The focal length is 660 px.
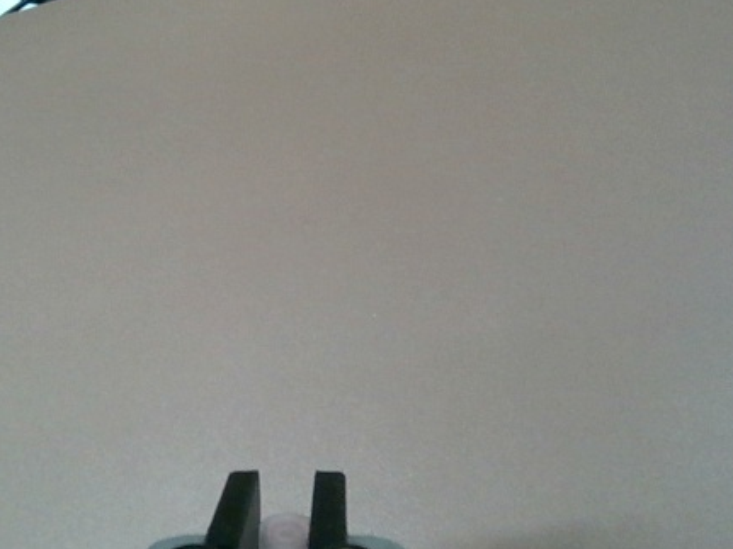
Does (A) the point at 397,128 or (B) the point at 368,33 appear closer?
(A) the point at 397,128

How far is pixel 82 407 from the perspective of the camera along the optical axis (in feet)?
1.10

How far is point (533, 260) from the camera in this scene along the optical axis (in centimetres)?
31.5

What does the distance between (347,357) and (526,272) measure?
93mm

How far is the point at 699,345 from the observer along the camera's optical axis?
0.28 m

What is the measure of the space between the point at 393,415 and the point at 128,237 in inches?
7.36

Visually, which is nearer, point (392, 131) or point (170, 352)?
point (170, 352)

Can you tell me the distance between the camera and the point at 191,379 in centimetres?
32.8

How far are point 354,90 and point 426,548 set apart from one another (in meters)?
0.24

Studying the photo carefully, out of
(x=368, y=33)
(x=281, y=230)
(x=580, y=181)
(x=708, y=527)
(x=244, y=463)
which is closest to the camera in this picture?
(x=708, y=527)

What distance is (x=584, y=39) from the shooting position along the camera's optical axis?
357 mm

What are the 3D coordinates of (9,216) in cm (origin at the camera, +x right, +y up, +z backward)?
(-22.3, 3.6, -39.8)

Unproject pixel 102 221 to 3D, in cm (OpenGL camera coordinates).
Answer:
(-15.6, 3.1, -38.0)

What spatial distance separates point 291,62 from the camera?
1.302 ft

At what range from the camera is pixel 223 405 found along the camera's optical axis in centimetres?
31.9

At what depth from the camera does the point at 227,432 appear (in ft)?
1.03

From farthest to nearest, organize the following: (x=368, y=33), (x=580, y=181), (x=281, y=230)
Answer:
(x=368, y=33), (x=281, y=230), (x=580, y=181)

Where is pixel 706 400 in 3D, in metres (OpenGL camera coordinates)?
(0.139, -0.052, -0.275)

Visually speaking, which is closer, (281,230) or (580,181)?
(580,181)

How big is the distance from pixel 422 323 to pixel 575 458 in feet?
0.29

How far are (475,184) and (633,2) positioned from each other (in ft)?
0.44

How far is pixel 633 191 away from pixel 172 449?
25.3 cm

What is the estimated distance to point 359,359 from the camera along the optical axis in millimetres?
313
